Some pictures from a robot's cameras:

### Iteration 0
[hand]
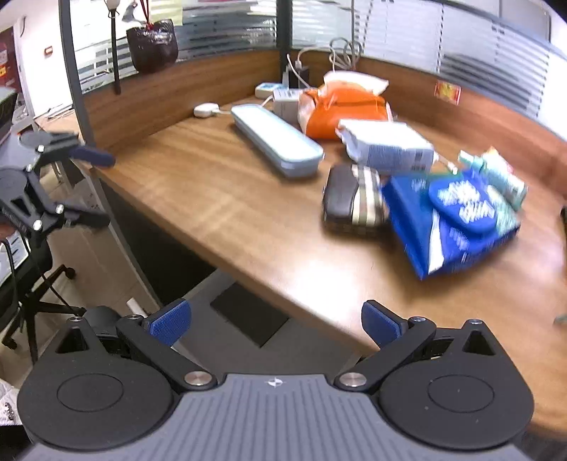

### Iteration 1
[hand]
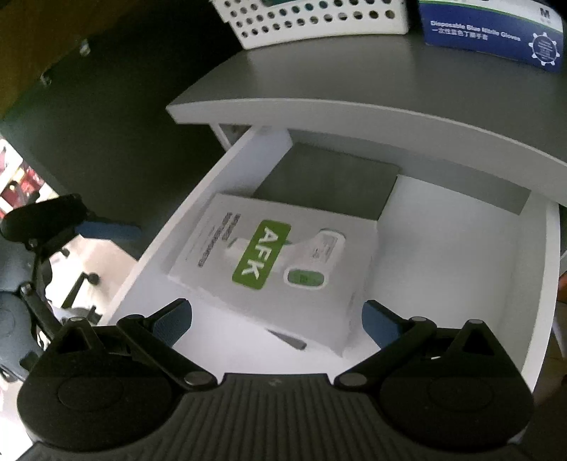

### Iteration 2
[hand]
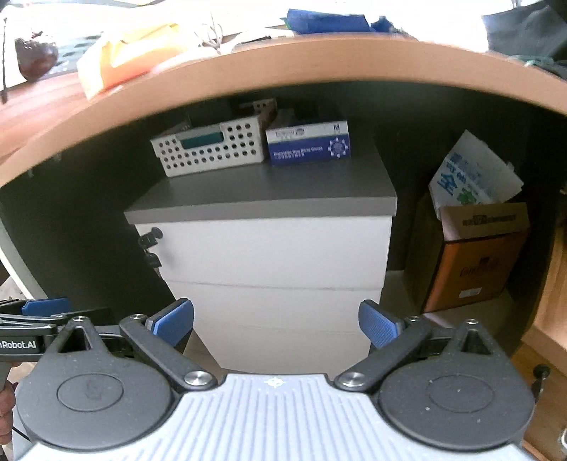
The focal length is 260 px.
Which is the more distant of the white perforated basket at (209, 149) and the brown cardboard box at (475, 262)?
brown cardboard box

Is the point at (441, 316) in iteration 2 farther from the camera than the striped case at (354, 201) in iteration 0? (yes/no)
yes

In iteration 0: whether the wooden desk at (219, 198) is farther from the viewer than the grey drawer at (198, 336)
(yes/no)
no

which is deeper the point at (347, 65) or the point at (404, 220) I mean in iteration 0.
point at (347, 65)

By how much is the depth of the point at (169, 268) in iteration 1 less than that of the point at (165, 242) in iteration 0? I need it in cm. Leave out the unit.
38.6

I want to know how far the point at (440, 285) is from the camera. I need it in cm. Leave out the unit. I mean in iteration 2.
69.6

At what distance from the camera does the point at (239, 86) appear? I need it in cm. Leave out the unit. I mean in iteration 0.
59.8

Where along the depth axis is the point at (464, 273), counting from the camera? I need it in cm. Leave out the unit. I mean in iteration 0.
21.7

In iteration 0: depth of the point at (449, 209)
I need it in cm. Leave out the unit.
21.7

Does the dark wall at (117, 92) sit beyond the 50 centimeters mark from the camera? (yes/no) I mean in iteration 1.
no

